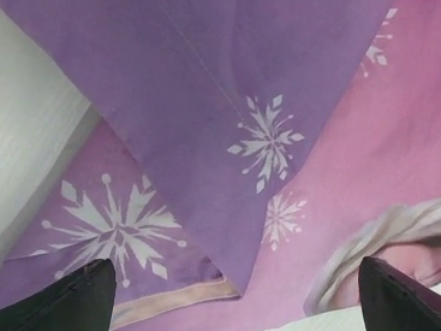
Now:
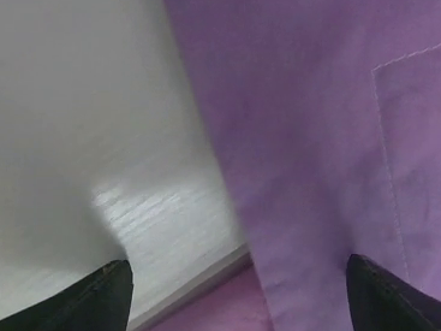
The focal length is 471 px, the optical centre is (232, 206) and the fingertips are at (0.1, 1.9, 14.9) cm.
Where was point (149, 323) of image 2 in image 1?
[46, 181]
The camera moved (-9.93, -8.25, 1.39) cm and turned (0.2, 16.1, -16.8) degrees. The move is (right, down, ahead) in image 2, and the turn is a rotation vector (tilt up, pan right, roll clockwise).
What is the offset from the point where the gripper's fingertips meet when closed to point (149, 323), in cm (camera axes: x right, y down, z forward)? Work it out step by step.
In image 1: (46, 181)
Lens distortion: small
Without the rotation = (46, 181) rotated by (-0.2, -16.1, 16.8) degrees = (-110, 95)
Parallax in x = -110 − 149 = -259 px
Pixels from centre = -110 − 232 = -342 px
Depth = (focal length × move right − pixels from centre × move ahead) / parallax = (471 × (-9.93) − (-342) × 1.39) / (-259) = (-4677.03 − (-475.38)) / (-259) = -4201.65 / (-259) = 16.2 cm
Right of the camera = (x − centre x) × depth / focal length = (149 − 232) × 16.2 / 471 = -2.9 cm
Down from the camera = (y − centre y) × depth / focal length = (323 − 206) × 16.2 / 471 = 4.0 cm
From the fingertips = (right, down, depth) − fingertips = (-2.9, 4.0, 16.2) − (0.1, 1.9, 14.9) = (-3.0, 2.1, 1.3) cm
Between the fingers? no
